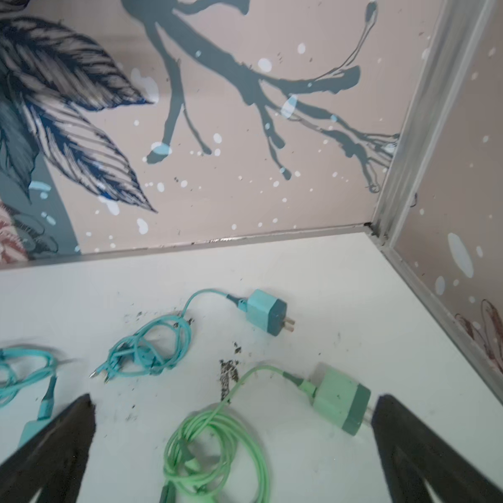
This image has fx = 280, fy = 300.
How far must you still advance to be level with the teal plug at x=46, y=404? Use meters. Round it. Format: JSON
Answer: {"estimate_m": 0.12}
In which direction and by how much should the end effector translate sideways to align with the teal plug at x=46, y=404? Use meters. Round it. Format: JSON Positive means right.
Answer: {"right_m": -0.18}
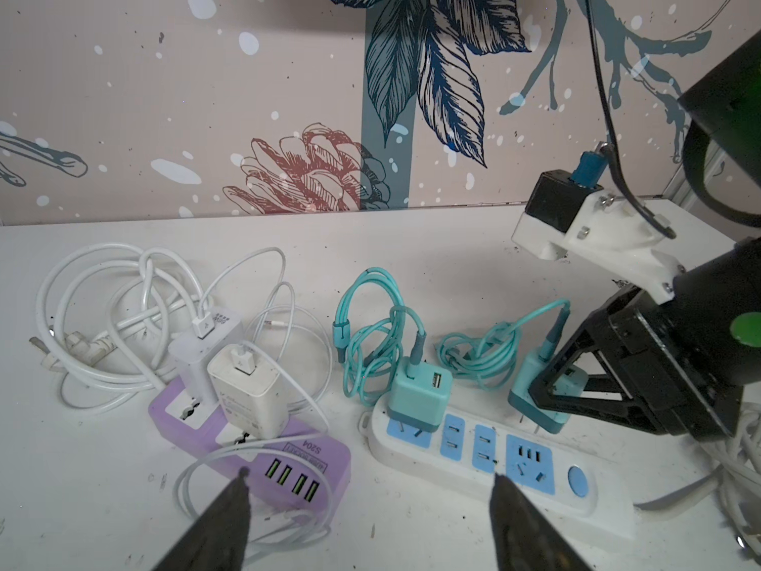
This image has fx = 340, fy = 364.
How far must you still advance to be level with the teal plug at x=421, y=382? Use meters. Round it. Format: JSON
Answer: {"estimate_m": 0.13}
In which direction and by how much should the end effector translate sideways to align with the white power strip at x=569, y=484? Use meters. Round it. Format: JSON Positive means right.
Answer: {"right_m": 0.15}
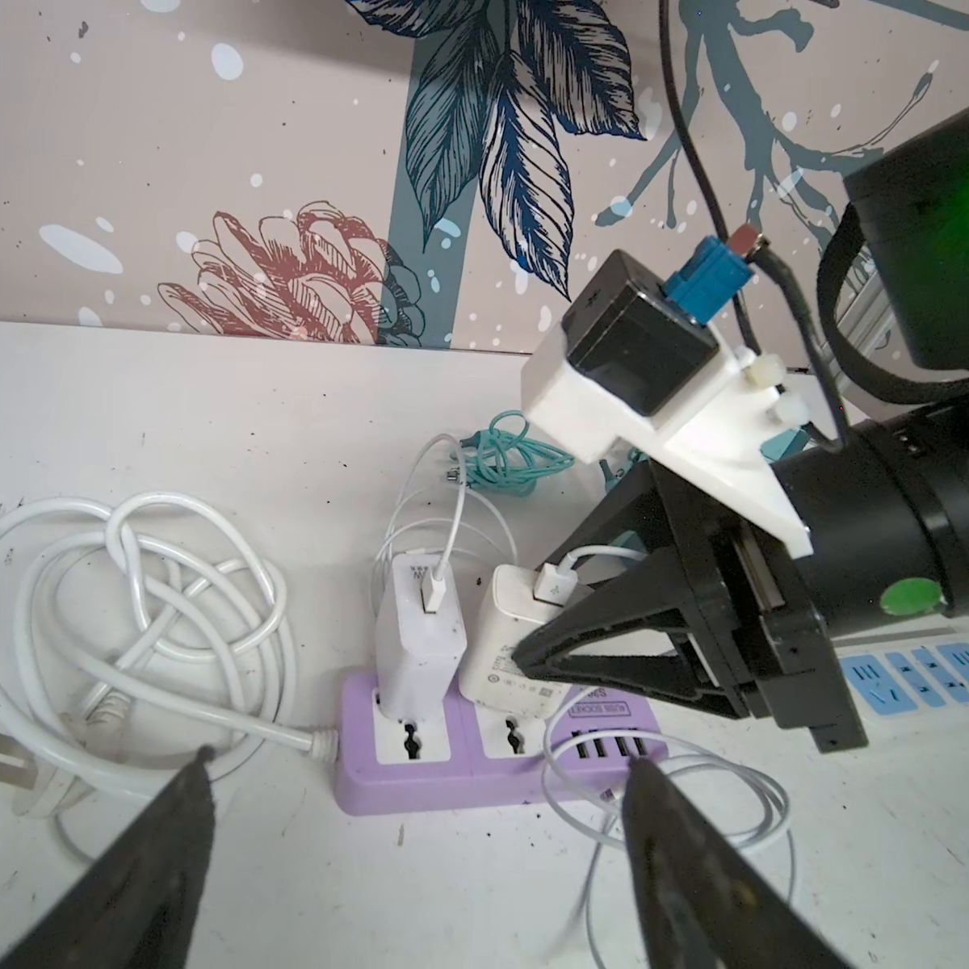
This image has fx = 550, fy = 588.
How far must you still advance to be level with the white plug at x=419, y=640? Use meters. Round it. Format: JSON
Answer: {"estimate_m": 0.11}
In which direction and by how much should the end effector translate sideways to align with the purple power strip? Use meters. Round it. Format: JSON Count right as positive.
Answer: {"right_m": 0.03}
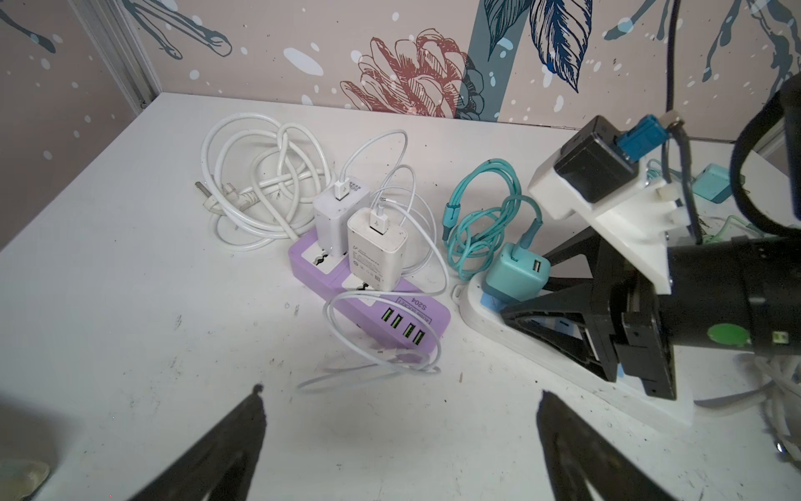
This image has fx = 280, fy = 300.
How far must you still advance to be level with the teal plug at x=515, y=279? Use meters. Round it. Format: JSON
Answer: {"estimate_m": 0.13}
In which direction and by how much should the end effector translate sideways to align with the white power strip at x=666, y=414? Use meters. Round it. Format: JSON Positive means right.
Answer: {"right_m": 0.21}
